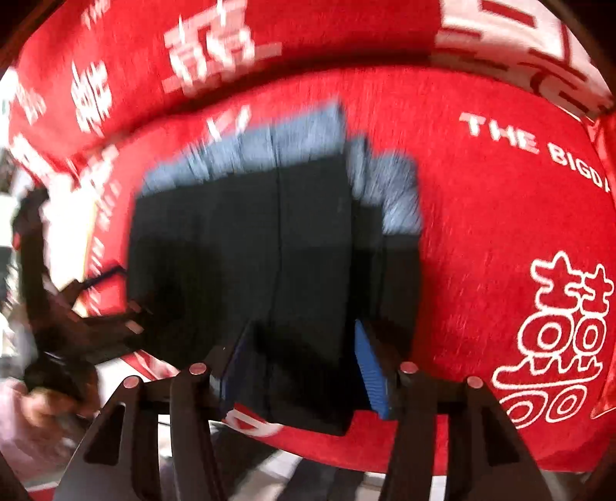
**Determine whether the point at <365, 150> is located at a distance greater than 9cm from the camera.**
yes

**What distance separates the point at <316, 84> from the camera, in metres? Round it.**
about 0.23m

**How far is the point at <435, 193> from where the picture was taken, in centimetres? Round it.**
about 17cm

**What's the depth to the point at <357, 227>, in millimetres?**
about 121mm

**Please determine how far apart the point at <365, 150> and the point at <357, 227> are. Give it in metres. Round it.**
about 0.05m

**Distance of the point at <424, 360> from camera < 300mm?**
yes

